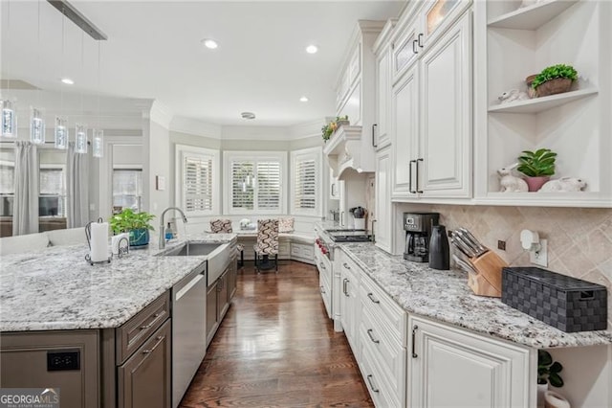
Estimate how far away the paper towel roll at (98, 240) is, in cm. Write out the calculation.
Edge pixels: (97, 222), (99, 262)
True span ~ 29.2 cm
Span in the image = sqrt((99 - 97)**2 + (262 - 222)**2) = 40 px
Focal length ~ 280 px
Distance from the camera = focal length * true span / span in the image = 280 * 29.2 / 40 = 204.4 cm
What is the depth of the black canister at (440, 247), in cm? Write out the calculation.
Edge pixels: (439, 224), (439, 270)
True span ~ 30.8 cm
Span in the image = 270 - 224 = 46 px
Distance from the camera = focal length * true span / span in the image = 280 * 30.8 / 46 = 187.5 cm
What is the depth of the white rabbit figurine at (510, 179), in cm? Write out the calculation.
Edge pixels: (499, 183), (527, 183)
True span ~ 13.2 cm
Span in the image = 527 - 499 = 28 px
Distance from the camera = focal length * true span / span in the image = 280 * 13.2 / 28 = 132.0 cm
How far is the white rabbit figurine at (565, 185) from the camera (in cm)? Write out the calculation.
Edge pixels: (543, 185), (587, 184)
True span ~ 18.1 cm
Span in the image = sqrt((587 - 543)**2 + (185 - 184)**2) = 44 px
Distance from the camera = focal length * true span / span in the image = 280 * 18.1 / 44 = 115.2 cm
